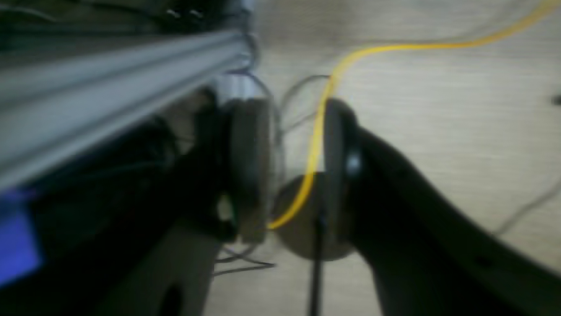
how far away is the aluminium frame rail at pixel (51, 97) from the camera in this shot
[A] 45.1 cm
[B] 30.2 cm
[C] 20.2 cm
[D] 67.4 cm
[C]
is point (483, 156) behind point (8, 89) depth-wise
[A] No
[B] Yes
[B]
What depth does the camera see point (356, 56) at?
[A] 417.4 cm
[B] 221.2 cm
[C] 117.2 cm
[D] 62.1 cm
[D]
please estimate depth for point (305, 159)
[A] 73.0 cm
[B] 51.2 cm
[A]
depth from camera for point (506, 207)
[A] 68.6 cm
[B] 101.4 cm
[A]
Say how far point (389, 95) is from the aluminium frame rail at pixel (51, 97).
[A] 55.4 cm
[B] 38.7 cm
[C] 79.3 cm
[A]
